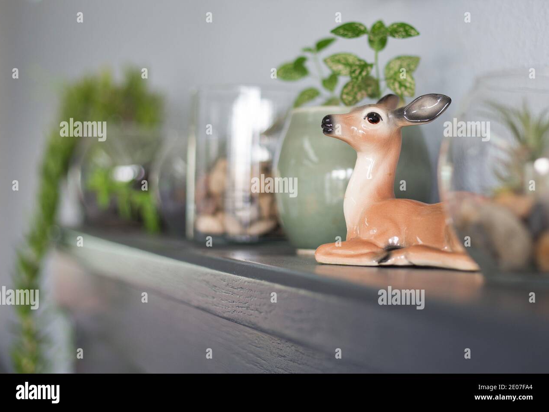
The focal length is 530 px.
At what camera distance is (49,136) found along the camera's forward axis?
5.33 ft

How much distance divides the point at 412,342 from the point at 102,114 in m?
1.31

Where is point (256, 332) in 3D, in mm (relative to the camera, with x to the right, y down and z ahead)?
(-18, 128, 541)

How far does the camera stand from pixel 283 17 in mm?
953

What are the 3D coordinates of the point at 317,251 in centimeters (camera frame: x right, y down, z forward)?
(4, 4, 52)

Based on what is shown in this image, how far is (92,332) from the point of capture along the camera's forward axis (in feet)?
3.80

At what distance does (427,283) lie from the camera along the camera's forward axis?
0.40 m

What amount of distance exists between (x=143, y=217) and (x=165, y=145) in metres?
0.17

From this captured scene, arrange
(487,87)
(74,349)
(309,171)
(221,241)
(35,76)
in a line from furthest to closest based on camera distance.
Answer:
1. (35,76)
2. (74,349)
3. (221,241)
4. (309,171)
5. (487,87)

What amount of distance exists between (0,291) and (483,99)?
2705 millimetres

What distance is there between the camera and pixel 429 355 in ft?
1.07

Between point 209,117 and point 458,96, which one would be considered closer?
point 458,96

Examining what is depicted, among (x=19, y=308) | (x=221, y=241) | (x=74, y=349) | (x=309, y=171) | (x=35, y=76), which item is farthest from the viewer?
(x=35, y=76)

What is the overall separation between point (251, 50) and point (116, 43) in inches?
33.9

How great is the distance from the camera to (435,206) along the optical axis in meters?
0.51

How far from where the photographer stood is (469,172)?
397 mm

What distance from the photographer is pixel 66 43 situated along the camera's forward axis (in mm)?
2150

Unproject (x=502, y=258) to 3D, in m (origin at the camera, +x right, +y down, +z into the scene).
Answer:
(0.16, 0.04, 0.38)

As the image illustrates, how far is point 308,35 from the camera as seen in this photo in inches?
35.3

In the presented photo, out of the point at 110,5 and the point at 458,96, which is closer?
the point at 458,96

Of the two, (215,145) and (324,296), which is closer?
(324,296)

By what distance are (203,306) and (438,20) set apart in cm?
46

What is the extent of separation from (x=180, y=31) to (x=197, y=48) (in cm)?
12
